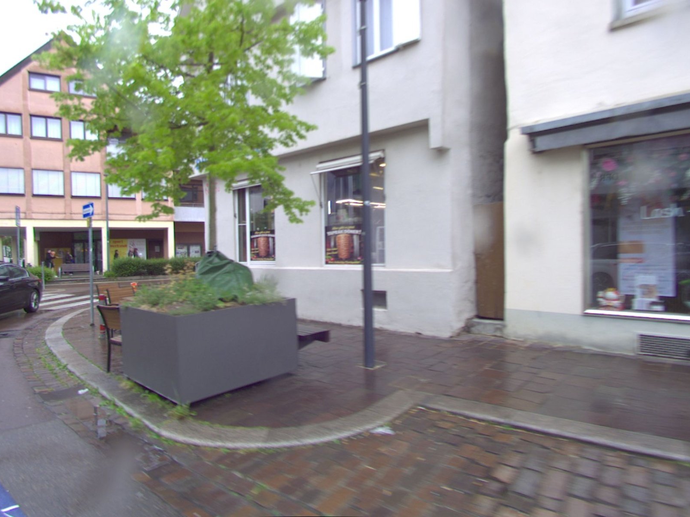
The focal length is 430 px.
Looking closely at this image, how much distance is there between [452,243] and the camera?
676 cm

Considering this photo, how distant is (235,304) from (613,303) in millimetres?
4863

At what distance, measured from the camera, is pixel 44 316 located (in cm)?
1133

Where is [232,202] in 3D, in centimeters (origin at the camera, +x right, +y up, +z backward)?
(-278, 135, -1043)

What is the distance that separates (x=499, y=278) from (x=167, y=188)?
26.0 metres

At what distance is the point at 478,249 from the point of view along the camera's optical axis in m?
7.11

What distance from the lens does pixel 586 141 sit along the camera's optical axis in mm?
5826

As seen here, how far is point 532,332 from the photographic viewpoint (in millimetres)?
6286

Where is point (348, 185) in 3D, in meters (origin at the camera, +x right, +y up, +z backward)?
(0.05, 1.44, -8.67)

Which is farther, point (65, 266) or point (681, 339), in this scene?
point (65, 266)

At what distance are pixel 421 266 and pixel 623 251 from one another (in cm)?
274

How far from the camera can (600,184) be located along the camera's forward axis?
5.92m

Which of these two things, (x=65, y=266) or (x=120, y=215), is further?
(x=120, y=215)

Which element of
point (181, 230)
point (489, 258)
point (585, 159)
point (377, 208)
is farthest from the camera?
point (181, 230)

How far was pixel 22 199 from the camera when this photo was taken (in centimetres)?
2408

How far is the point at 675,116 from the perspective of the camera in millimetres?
4962

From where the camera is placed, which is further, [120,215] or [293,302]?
[120,215]

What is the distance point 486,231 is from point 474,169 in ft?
3.26

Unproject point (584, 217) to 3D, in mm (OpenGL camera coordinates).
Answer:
(3080, 514, -5765)

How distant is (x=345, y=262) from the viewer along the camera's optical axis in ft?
27.0

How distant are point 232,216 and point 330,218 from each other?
306 centimetres

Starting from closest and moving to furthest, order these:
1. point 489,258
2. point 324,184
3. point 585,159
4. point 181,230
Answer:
point 585,159 < point 489,258 < point 324,184 < point 181,230

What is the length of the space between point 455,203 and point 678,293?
9.88 feet
